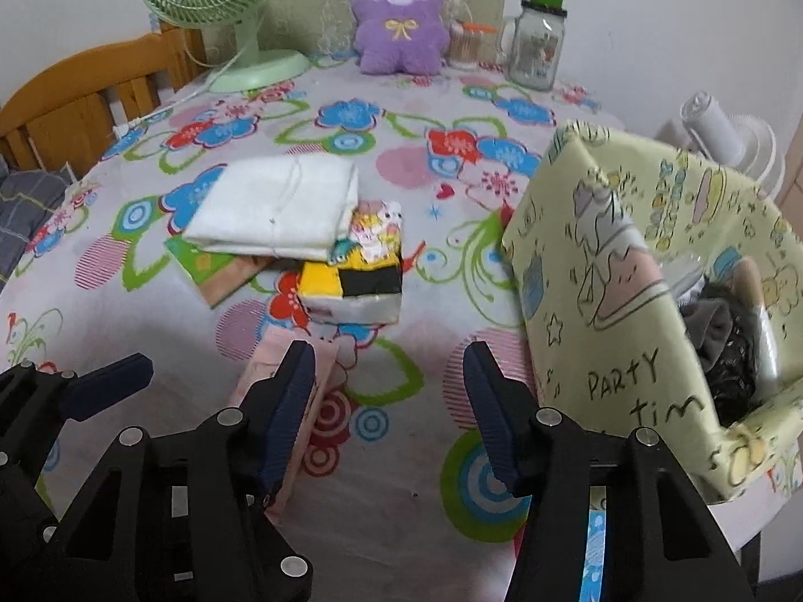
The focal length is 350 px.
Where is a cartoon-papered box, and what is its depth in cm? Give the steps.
Pixel: (357, 285)
Endpoints: (305, 262), (401, 262)
Apparent size = 401 − 305 = 96 px
True size ≈ 5.0 cm
Depth = focal length × true size / apparent size = 350 × 5.0 / 96 = 18.2 cm
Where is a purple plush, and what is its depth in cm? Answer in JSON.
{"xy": [401, 33], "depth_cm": 41.8}
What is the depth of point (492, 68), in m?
0.521
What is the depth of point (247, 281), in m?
0.200
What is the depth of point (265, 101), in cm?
39.4
